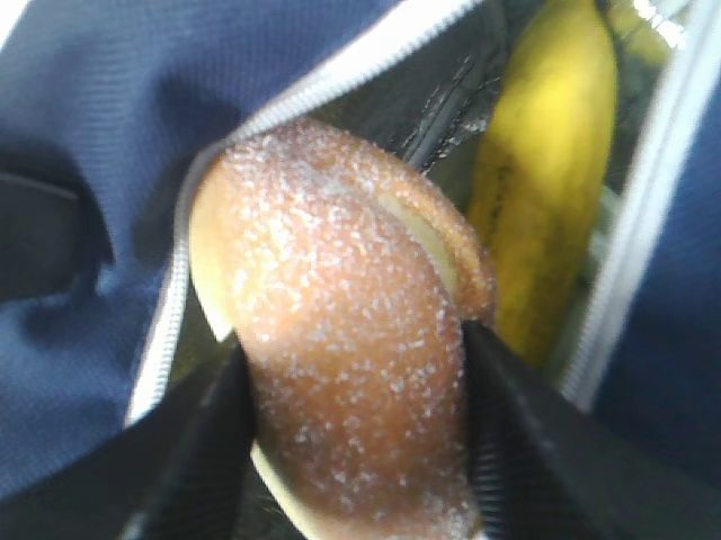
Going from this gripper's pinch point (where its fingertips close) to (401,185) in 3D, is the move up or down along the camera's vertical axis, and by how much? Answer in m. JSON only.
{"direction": "up", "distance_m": 0.039}

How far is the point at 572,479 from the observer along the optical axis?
0.07 meters

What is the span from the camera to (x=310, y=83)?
103 millimetres

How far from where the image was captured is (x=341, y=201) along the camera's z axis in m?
0.10

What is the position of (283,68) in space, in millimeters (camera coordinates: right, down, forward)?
(-15, -33, 102)

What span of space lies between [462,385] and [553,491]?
0.121 ft

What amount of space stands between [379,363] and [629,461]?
41mm

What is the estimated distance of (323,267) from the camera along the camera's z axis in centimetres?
9.4

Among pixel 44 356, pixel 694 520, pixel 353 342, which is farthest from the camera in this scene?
pixel 44 356

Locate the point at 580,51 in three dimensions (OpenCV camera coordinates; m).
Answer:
(0.058, -0.053, 0.149)

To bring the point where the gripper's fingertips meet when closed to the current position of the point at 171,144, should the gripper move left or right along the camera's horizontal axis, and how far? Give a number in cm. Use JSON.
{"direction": "left", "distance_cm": 3.6}

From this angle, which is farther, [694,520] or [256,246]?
[256,246]

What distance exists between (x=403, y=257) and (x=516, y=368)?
2.8 centimetres

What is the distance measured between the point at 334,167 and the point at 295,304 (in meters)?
0.03

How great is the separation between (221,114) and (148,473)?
0.07 m

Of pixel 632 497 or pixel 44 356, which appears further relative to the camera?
pixel 44 356

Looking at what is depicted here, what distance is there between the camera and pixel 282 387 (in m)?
0.10

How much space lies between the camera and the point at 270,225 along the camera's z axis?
0.10m

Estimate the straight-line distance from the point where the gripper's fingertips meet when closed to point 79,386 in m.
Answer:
0.07

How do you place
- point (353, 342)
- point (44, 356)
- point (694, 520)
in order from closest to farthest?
point (694, 520), point (353, 342), point (44, 356)

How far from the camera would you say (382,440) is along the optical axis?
98mm

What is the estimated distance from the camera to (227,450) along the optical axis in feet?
0.31

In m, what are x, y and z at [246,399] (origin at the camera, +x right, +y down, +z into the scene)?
(-0.022, 0.029, 0.106)

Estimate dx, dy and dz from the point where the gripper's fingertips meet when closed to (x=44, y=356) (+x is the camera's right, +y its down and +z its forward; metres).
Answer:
(-0.078, 0.001, 0.018)

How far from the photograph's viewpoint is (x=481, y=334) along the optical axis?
111 mm

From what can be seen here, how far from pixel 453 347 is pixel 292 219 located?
0.04m

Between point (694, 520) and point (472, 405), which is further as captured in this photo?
point (472, 405)
